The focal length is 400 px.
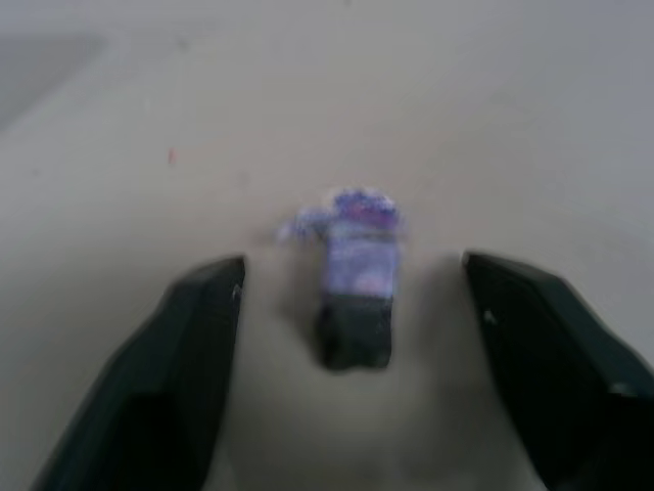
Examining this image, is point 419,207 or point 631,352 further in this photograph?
point 419,207

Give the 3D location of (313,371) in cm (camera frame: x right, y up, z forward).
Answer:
(-0.2, -2.8, 8.9)

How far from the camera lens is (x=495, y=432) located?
8.2 centimetres

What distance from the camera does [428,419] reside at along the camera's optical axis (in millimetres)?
84

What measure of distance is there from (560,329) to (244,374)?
6.3 centimetres

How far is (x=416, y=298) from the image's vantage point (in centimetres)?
9.9

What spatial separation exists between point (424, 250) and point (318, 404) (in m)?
0.05

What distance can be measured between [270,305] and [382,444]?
0.130 ft

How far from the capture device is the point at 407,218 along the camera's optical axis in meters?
0.11

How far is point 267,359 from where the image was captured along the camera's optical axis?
0.09 m

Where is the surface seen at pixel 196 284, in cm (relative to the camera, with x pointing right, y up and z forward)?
(-2.3, -0.7, 7.5)

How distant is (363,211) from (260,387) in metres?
0.05

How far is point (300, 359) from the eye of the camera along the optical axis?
9.1 centimetres

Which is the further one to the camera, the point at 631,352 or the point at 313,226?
the point at 313,226

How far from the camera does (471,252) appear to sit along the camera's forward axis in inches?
3.70

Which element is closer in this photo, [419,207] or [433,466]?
[433,466]

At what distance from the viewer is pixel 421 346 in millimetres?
93

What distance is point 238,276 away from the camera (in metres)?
0.09

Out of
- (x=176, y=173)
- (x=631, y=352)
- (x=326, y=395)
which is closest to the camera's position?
(x=631, y=352)

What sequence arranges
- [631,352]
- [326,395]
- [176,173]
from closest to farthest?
[631,352], [326,395], [176,173]

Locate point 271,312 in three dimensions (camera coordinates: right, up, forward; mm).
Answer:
(-12, -16, 97)

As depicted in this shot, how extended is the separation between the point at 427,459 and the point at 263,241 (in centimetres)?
6.3

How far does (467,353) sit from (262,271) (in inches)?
2.08
